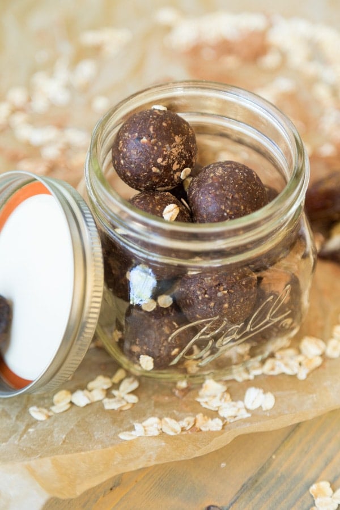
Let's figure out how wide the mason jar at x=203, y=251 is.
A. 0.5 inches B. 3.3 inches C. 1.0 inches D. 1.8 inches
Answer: B
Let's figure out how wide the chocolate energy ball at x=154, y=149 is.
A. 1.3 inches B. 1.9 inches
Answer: A
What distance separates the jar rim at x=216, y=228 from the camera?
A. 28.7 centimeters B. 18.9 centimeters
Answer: A
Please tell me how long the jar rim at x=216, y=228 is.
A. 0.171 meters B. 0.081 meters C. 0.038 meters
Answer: B
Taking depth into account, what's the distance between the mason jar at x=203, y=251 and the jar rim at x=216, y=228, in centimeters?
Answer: 1.3 centimeters
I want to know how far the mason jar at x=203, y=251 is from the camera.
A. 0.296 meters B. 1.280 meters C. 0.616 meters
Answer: A
